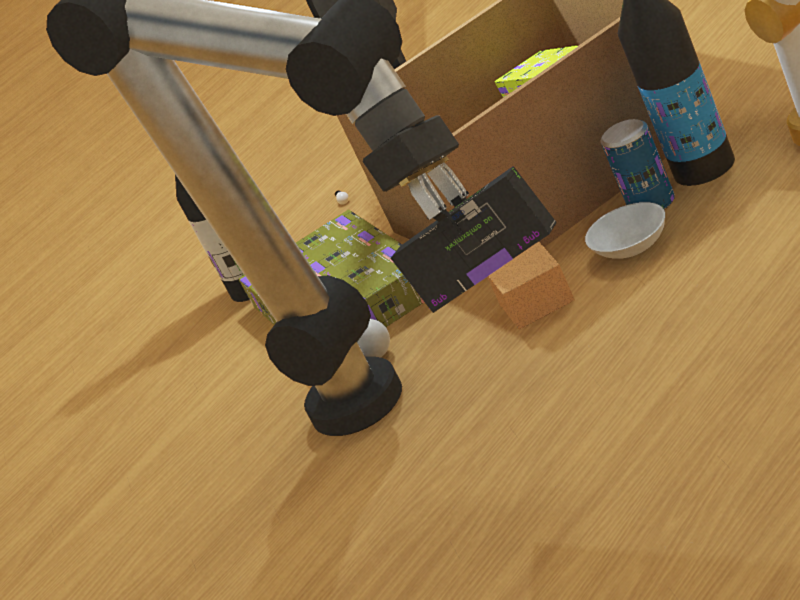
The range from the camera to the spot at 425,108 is 2.68 m.
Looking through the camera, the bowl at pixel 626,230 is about 2.43 m away.
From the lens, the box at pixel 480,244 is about 2.05 m away.
